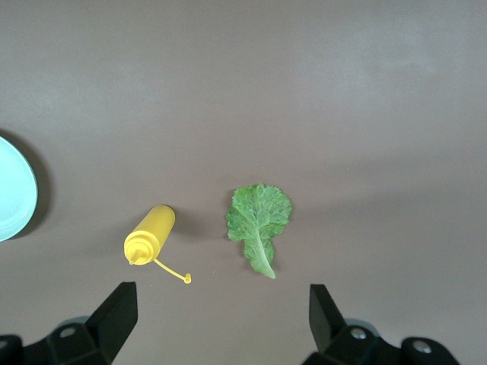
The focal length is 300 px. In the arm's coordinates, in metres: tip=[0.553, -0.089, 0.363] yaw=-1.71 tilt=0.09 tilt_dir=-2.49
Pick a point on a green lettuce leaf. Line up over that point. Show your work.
Green lettuce leaf: pixel (257, 216)
Where the gripper would land: (223, 180)
Error right in the picture ≈ 0.057 m
Error up in the picture ≈ -0.062 m
Picture right, in the arm's axes = (cos(yaw), sin(yaw)) = (cos(-1.71), sin(-1.71)) = (-0.139, -0.990)
Picture up, in the arm's axes = (-sin(yaw), cos(yaw)) = (0.990, -0.139)
Move = error right × picture right + error up × picture up = 0.057 × (-0.139, -0.990) + (-0.062) × (0.990, -0.139) = (-0.069, -0.048) m
Target = tip + move = (0.553, -0.089) + (-0.069, -0.048) = (0.484, -0.137) m
Length of the move = √((-0.069)² + (-0.048)²) = 0.084 m
Lined up to begin with (within 0.02 m)? 0.084 ≥ 0.02, so no
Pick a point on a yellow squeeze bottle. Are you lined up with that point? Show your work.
Yellow squeeze bottle: pixel (142, 245)
Where the gripper would land: (223, 180)
Error right in the picture ≈ -0.107 m
Error up in the picture ≈ -0.056 m
Picture right, in the arm's axes = (cos(yaw), sin(yaw)) = (cos(-1.71), sin(-1.71)) = (-0.139, -0.990)
Picture up, in the arm's axes = (-sin(yaw), cos(yaw)) = (0.990, -0.139)
Move = error right × picture right + error up × picture up = -0.107 × (-0.139, -0.990) + (-0.056) × (0.990, -0.139) = (-0.041, 0.114) m
Target = tip + move = (0.553, -0.089) + (-0.041, 0.114) = (0.512, 0.025) m
Length of the move = √((-0.041)² + 0.114²) = 0.121 m
Lined up (within 0.02 m)? 0.121 ≥ 0.02, so no
